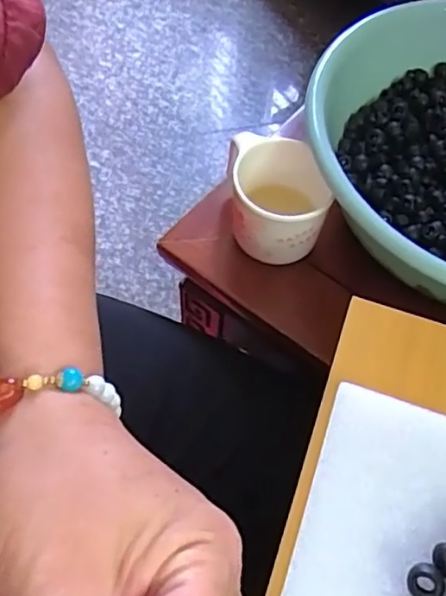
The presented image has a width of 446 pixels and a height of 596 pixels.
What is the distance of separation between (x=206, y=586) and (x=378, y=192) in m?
0.37

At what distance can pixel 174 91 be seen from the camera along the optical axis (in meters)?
1.24

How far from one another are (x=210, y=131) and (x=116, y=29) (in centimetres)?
44.9

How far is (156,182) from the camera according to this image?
43.54 inches

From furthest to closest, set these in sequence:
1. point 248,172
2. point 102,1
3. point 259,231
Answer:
point 102,1
point 248,172
point 259,231

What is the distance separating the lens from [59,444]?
0.644ft

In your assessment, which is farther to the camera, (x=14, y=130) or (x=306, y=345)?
(x=306, y=345)

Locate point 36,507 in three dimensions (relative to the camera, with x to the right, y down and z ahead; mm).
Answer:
(-54, 61, 181)

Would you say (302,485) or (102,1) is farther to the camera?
(102,1)

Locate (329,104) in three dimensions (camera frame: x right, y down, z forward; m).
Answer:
(0.109, -0.198, 0.584)

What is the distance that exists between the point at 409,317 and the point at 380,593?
0.15m

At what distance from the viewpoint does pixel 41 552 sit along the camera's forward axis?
0.17 m

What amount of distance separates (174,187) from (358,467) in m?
0.87

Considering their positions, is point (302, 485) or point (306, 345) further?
point (306, 345)

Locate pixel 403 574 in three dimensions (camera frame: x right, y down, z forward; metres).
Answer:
(0.083, 0.126, 0.275)

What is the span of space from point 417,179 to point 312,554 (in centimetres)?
33.0

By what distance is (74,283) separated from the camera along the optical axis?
25.2 centimetres

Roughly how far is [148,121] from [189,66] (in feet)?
0.68

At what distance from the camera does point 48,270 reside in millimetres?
248

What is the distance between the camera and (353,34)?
53.0 centimetres

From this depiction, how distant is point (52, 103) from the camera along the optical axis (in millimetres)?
301

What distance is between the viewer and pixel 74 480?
7.40 inches

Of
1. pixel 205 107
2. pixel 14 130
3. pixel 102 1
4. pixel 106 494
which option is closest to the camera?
pixel 106 494
